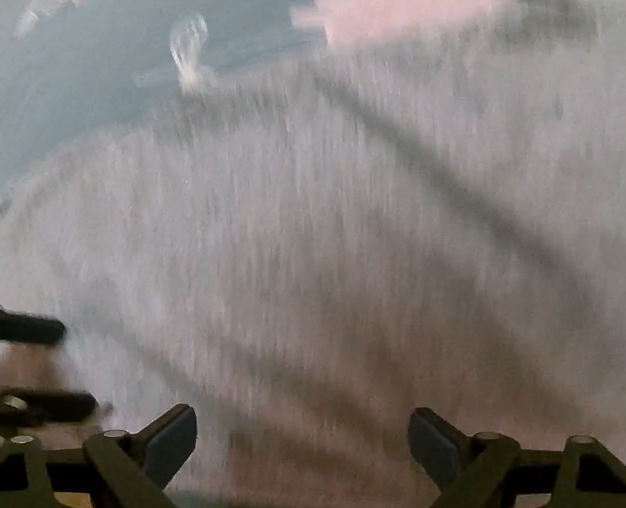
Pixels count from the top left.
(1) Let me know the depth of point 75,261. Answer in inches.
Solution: Close to 8.5 in.
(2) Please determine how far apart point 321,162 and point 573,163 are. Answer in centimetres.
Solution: 11.0 cm or so.
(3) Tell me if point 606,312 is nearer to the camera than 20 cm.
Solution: yes
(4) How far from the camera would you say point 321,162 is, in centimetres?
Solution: Maybe 18.6 cm.
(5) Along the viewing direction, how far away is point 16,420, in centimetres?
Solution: Its depth is about 14.6 cm.
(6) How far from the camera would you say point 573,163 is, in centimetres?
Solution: Around 15.1 cm.
